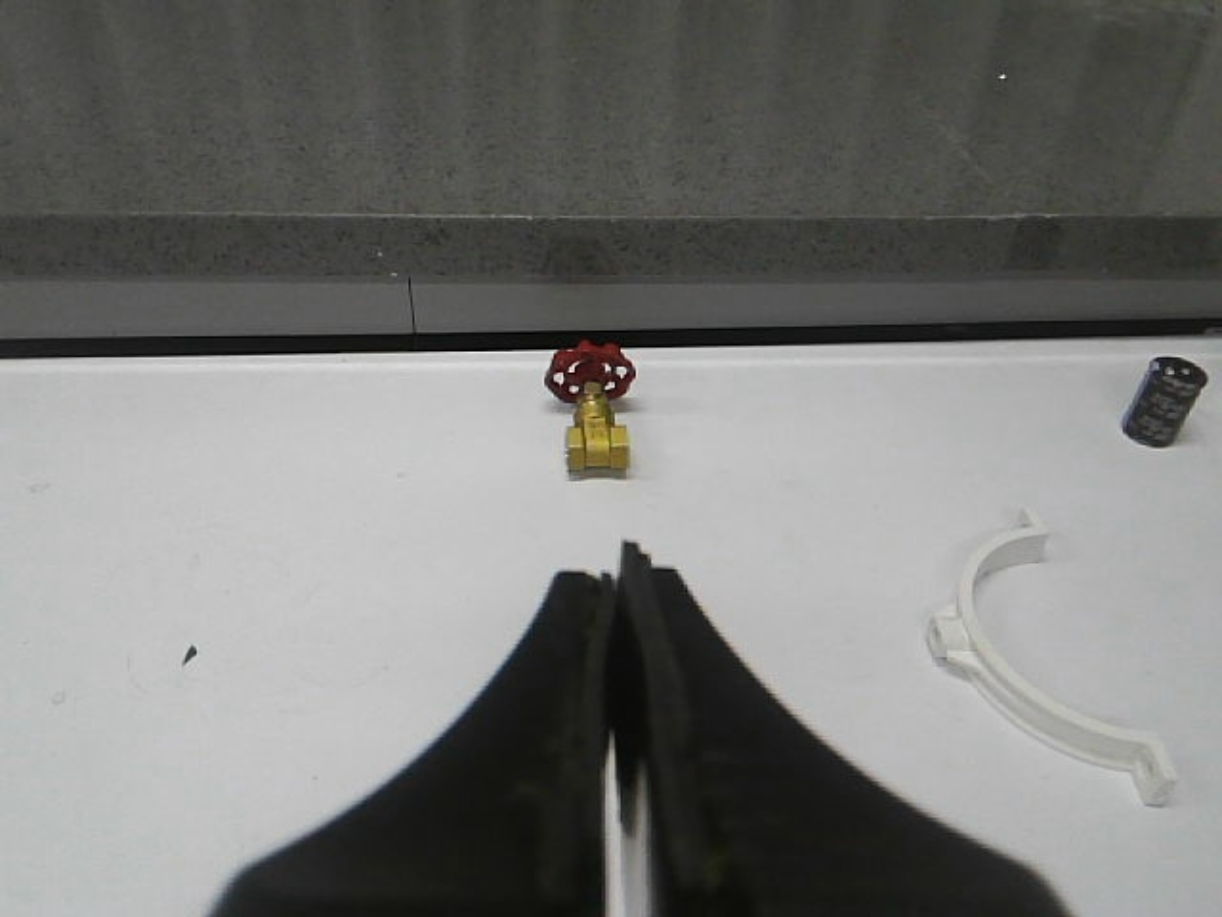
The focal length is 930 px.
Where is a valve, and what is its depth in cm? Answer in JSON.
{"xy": [587, 373], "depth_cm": 53.7}
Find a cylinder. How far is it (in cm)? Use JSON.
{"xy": [1173, 381], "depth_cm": 51.6}
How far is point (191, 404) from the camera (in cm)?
54.6
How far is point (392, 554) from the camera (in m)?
0.46
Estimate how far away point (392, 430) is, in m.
0.54
